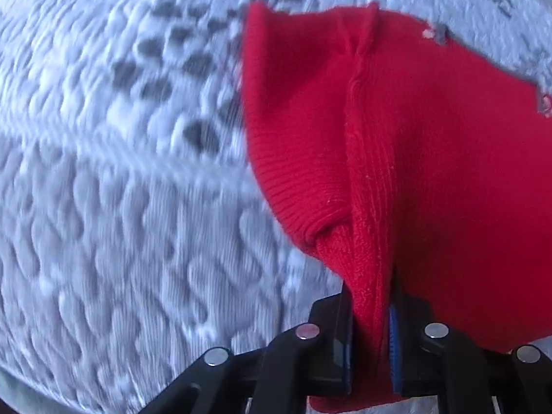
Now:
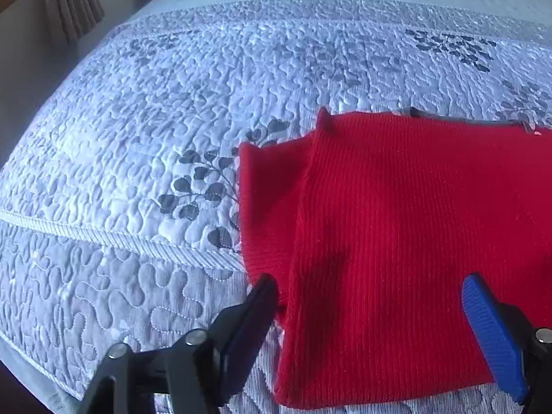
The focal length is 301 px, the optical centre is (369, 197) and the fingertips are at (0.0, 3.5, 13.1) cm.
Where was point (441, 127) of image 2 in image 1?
[473, 60]
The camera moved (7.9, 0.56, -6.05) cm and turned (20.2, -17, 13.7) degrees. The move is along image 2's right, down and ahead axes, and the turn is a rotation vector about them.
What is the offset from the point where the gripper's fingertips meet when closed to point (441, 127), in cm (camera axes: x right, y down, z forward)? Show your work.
In image 1: (473, 60)
Lens distortion: significant, but it mostly cancels in the depth
Without the rotation = (473, 60) rotated by (-20.2, 17, -13.7) degrees = (542, 133)
Shift in x = 542 - 441 = 101 px
Pixels from centre = 542 - 369 = 173 px
Depth = (focal length × move right - pixels from centre × move ahead) / shift = (301 × 7.9 - 173 × (-6.05)) / 101 = (2377.9 - (-1046.65)) / 101 = 3424.55 / 101 = 33.9 cm
Right of the camera ≈ 8.5 cm
Down from the camera ≈ -8.1 cm
Offset = (right, down, depth) - fingertips = (8.5, -8.1, 33.9) - (0.0, 3.5, 13.1) = (8.5, -11.6, 20.8) cm
If I closed now, would that point be between the fingertips? no
